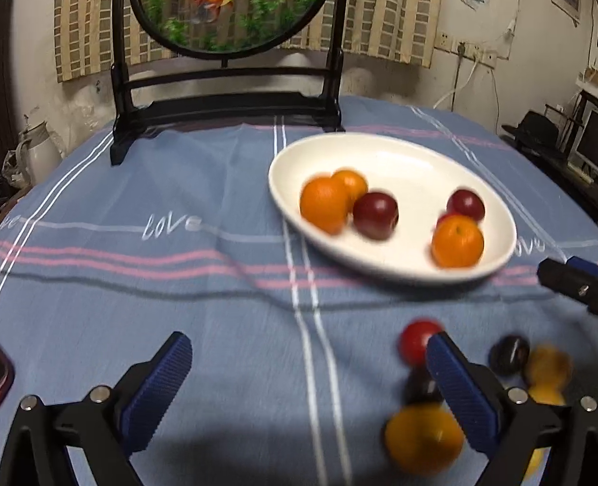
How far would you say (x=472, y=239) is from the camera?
0.643 feet

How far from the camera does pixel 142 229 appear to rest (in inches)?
9.58

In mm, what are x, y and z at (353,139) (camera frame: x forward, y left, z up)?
(357, -70, 134)

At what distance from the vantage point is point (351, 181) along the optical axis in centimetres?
25.1

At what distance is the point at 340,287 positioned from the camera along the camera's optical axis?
209 mm

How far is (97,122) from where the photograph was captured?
940 millimetres

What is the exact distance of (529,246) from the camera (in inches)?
9.92

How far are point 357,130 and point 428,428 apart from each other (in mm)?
439

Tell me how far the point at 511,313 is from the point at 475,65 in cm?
124.7

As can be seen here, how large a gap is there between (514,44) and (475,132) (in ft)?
3.13

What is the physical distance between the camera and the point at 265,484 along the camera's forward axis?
0.352 feet

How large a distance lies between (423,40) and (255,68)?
0.77m

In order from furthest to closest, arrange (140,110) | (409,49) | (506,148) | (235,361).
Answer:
1. (409,49)
2. (506,148)
3. (140,110)
4. (235,361)

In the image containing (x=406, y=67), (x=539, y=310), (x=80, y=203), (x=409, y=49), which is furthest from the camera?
(x=406, y=67)

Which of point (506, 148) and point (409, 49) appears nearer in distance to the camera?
point (506, 148)

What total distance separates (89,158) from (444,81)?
1238 mm

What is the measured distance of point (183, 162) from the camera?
0.34 meters

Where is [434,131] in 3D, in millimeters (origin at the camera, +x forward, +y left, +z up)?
(470, -248, 208)

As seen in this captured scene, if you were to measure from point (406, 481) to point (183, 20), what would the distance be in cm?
54.6

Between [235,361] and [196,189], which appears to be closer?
[235,361]

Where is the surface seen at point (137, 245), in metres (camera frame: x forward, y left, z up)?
(0.227, 0.141, -0.002)

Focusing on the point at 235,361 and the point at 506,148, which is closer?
the point at 235,361

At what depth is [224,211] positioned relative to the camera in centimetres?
27.2
